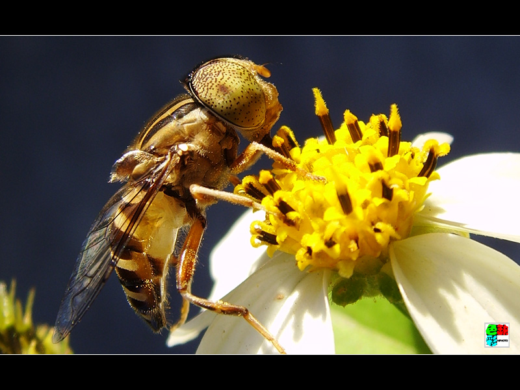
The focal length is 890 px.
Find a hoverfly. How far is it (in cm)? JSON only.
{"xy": [175, 195], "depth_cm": 3.5}
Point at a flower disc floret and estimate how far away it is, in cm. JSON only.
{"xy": [344, 194], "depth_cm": 3.1}
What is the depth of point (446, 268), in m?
0.031
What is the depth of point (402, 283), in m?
0.030
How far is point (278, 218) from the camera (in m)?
0.032
